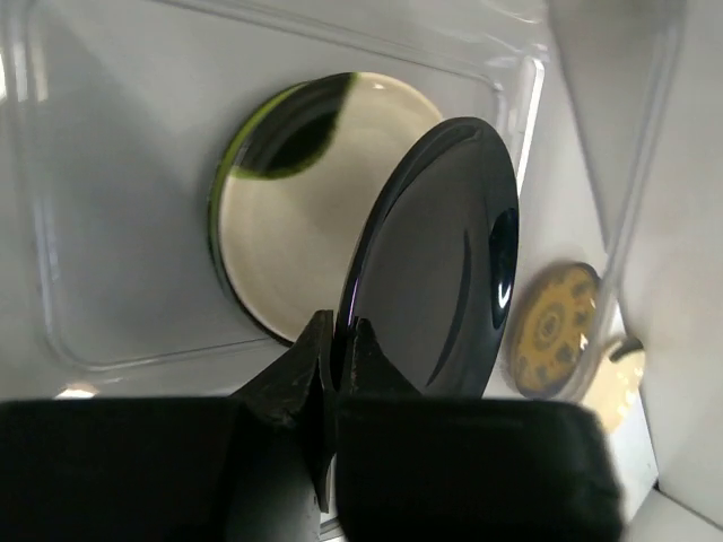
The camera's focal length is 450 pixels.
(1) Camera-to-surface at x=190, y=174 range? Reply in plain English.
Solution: I'd estimate 22.5 cm.
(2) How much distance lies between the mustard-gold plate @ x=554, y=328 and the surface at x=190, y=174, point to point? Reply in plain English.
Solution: roughly 39.4 cm
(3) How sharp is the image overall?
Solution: The image is somewhat soft, with the gripper at the bottom edge looking blurry.
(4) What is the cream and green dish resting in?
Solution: It is resting in a clear plastic bin or tray.
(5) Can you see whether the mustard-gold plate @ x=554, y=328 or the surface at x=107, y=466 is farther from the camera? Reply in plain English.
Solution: The mustard-gold plate @ x=554, y=328 is the farther one.
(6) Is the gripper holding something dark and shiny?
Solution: Yes, a dark, shiny dish is held between the gripper's fingers.
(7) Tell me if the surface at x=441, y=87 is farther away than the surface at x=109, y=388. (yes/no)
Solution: Yes.
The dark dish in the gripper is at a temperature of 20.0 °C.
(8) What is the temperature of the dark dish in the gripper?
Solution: The dark dish is at 20.0 °C.
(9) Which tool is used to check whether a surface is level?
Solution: A spirit level
